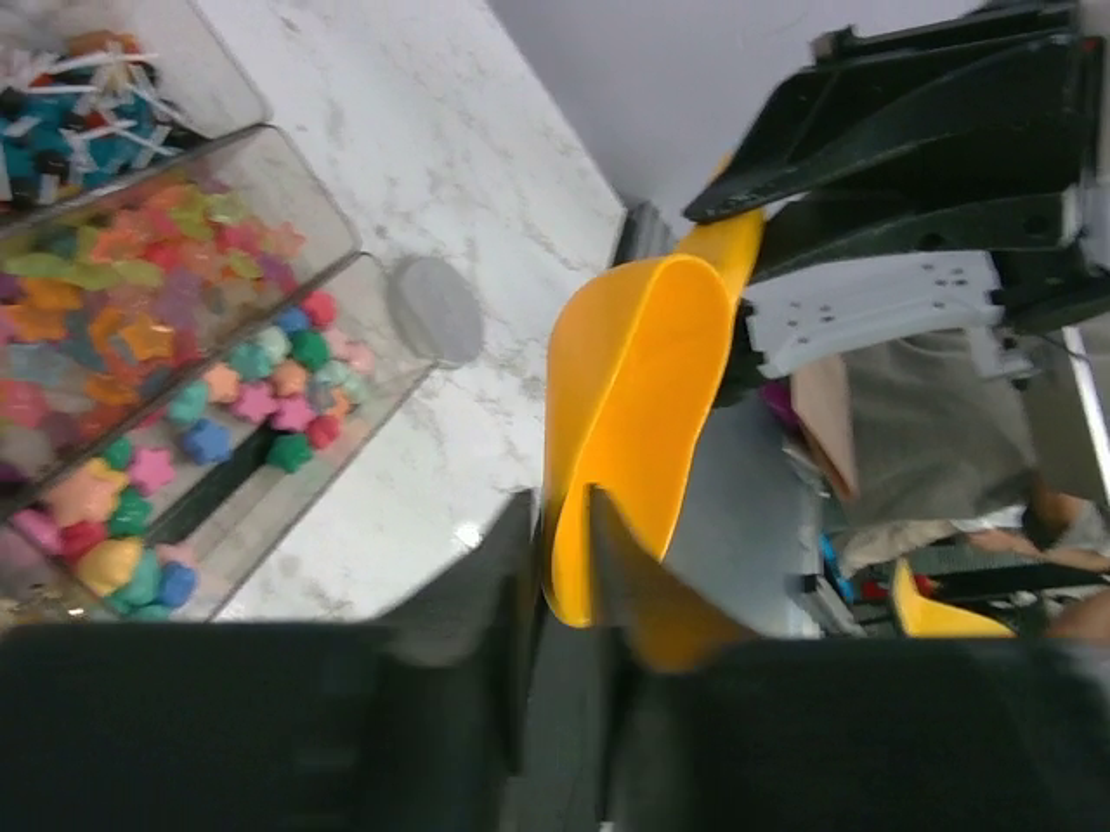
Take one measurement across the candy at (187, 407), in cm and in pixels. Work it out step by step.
Physical span ≈ 2.4 cm
Edges: (172, 423), (207, 387)
Span in pixels = √((207 - 172)² + (423 - 387)²) = 50 px
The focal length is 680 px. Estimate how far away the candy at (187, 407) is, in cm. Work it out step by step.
Depth = focal length · physical span / span in pixels = 680 · 2.4 / 50 = 32.6 cm
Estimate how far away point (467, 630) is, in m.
0.075
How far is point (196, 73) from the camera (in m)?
0.360
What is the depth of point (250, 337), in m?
0.368
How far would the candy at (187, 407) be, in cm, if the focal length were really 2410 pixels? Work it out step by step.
Depth = focal length · physical span / span in pixels = 2410 · 2.4 / 50 = 115.7 cm
